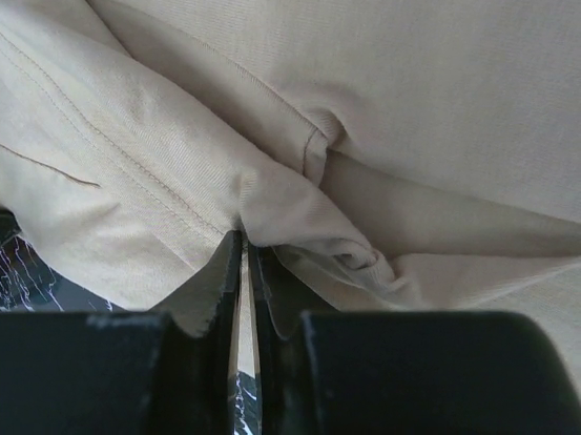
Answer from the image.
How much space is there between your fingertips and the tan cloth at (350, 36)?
around 7.9cm

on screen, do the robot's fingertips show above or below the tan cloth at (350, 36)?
below

